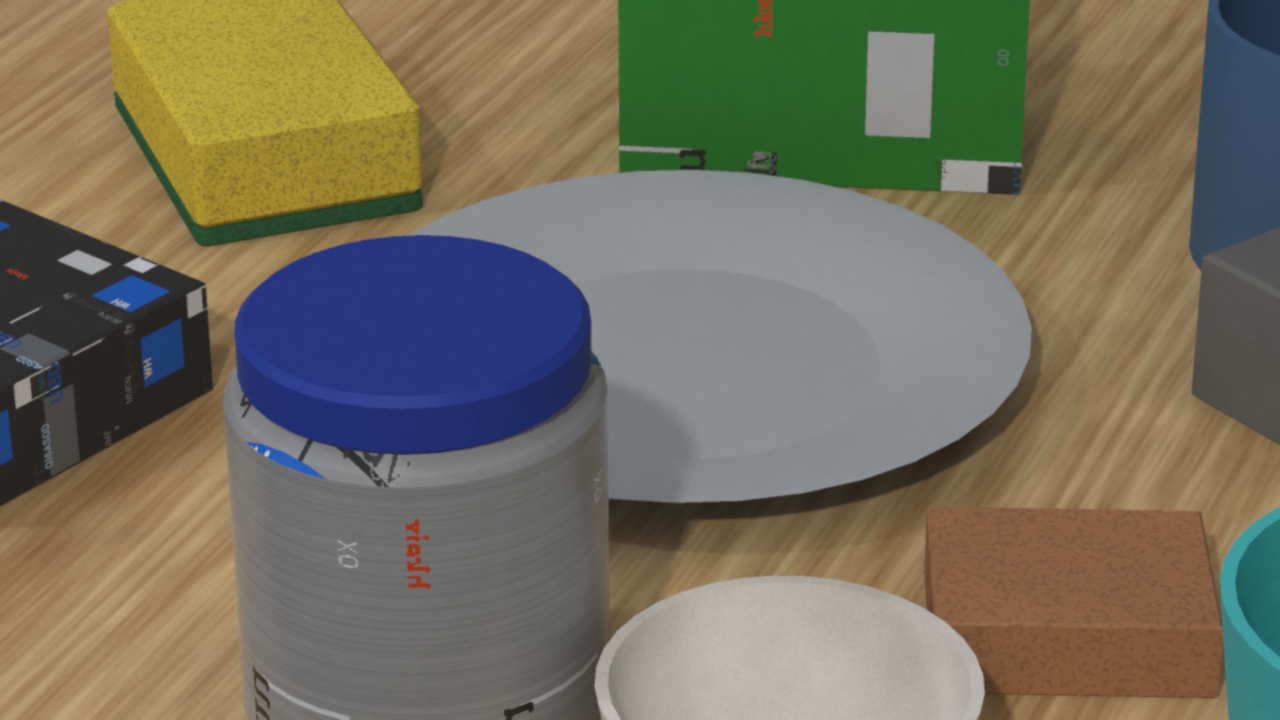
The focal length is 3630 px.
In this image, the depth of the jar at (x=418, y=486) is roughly 80.0cm.
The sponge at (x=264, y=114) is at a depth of 109.3cm.
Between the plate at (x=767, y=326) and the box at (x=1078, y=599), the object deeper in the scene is the plate.
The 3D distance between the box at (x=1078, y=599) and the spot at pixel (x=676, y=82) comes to 29.0cm.
